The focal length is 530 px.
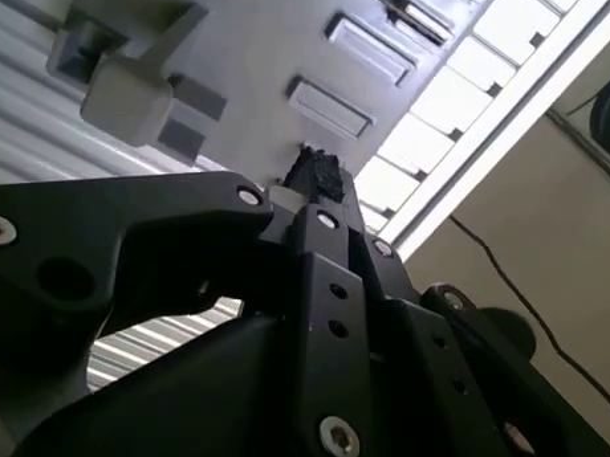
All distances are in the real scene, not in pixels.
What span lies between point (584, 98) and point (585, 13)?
0.937 m

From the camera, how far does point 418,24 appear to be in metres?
0.313

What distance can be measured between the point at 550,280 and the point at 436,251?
353 mm

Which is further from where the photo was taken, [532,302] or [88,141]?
[532,302]

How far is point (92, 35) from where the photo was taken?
1.018 ft

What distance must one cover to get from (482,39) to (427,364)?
0.299 meters

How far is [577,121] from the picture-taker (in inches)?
46.00

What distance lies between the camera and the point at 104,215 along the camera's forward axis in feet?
0.269

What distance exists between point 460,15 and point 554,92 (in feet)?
0.298

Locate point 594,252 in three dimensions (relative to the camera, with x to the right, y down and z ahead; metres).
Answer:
(0.780, 0.064, 1.408)

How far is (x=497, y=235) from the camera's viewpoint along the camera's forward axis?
1.363 meters

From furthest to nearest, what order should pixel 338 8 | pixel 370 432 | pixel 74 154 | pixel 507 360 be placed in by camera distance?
1. pixel 74 154
2. pixel 338 8
3. pixel 507 360
4. pixel 370 432

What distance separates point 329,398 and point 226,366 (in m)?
0.016

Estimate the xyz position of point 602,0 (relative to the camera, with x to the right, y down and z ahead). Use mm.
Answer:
(185, -141, 316)

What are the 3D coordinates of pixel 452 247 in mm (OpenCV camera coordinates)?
(390, 48, 1387)

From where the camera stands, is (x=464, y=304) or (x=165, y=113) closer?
(x=464, y=304)

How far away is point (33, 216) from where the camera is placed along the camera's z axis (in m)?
0.075

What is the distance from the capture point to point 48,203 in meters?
0.078

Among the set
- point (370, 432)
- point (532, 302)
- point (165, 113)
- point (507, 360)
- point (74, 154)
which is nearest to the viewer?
point (370, 432)

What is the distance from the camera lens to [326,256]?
105 millimetres

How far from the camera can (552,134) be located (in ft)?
3.922

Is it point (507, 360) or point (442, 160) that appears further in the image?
point (442, 160)

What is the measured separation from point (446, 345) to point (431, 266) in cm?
137.2
